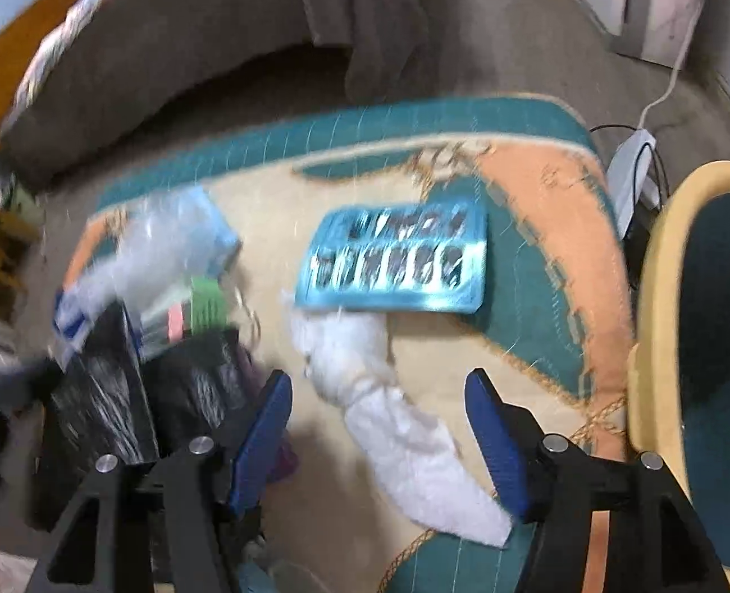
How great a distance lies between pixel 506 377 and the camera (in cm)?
14.1

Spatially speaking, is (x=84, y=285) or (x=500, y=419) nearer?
(x=500, y=419)

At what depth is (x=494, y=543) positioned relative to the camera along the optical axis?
0.111m

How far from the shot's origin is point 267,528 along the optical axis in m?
0.148

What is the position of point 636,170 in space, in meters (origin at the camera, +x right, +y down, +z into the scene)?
(0.339, -0.159, 0.312)

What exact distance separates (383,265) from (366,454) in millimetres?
92

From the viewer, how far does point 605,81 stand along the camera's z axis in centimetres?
47.6

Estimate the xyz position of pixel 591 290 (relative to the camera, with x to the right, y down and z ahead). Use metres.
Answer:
(0.109, -0.003, 0.141)

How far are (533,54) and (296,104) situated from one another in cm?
53.9

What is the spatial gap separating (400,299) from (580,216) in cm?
11.0

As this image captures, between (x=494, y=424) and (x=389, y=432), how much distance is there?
6.5cm

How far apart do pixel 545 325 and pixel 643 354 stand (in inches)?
1.96

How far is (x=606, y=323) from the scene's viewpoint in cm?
13.3

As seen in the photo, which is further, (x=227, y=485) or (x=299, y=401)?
(x=299, y=401)

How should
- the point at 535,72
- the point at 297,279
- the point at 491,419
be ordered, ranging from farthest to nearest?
the point at 535,72 > the point at 297,279 > the point at 491,419

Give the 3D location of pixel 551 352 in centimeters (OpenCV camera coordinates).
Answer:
(8.3, 2.5, 13.7)

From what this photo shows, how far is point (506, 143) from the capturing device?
184mm

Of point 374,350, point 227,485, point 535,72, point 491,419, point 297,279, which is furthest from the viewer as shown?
point 535,72

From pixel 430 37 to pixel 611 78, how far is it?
17.25 inches

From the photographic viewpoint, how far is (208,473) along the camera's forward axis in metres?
0.065

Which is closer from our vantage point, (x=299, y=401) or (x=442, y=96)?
(x=299, y=401)

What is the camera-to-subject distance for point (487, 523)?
116mm

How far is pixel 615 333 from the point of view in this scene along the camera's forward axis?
0.130m
